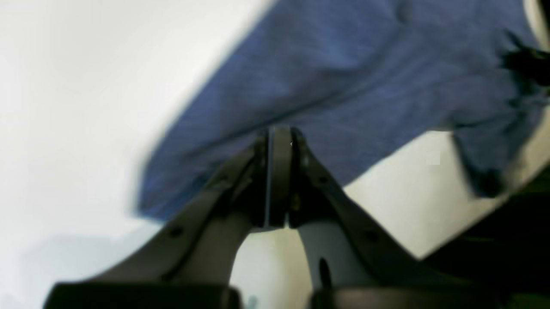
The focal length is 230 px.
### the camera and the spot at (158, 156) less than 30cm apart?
yep

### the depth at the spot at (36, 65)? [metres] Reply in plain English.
The range from the camera to the spot at (36, 65) is 0.13m.

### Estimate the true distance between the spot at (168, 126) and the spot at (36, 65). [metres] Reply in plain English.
The real-world distance between the spot at (168, 126) and the spot at (36, 65) is approximately 0.07m.

